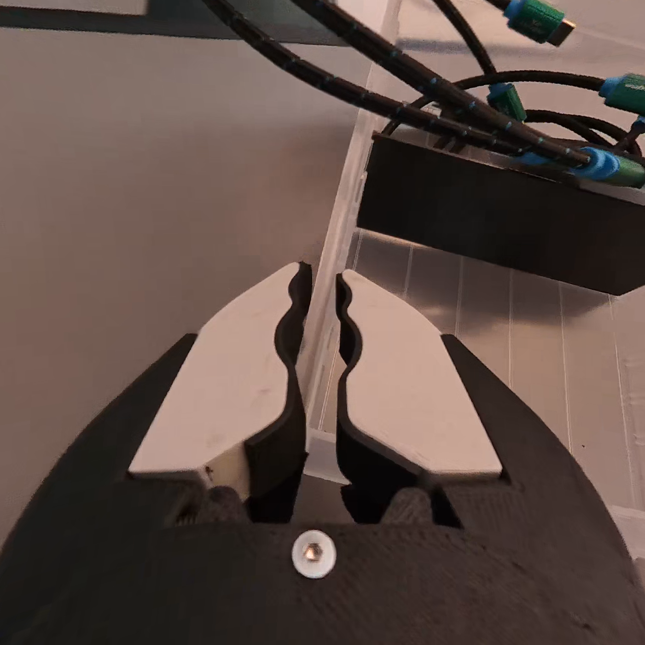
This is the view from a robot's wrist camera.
Q: How far back from the lens is the grey table near column 75, row 189? Reply in plain English.
A: The grey table near column 75, row 189 is at a depth of 23.0 cm.
Q: i need the depth for the black box near column 529, row 232
Reply in plain English.
A: From the viewpoint of this photo, the black box near column 529, row 232 is 19.9 cm away.
Q: What's the camera depth reading for the surface at column 391, row 415? Reply in plain English.
A: The range from the camera to the surface at column 391, row 415 is 7.5 cm.
Q: Tell me if the surface at column 375, row 432 is farther away than the surface at column 379, row 586.
A: Yes
Q: For this photo, is the surface at column 344, row 132 or the surface at column 553, row 365 closer to the camera? Reply in plain English.
A: Comparing the surface at column 344, row 132 and the surface at column 553, row 365, the smaller distance from the camera belongs to the surface at column 553, row 365.
Q: Say which is nearer to the lens: the surface at column 25, row 147 or the surface at column 203, row 336. Reply in plain English.
A: Of the two, the surface at column 25, row 147 and the surface at column 203, row 336, the one nearest the camera is the surface at column 203, row 336.
Q: Checking: how far is the black box near column 529, row 232 from the grey table near column 75, row 189? Reply in plain English.
A: The real-world distance between the black box near column 529, row 232 and the grey table near column 75, row 189 is approximately 27.3 cm.
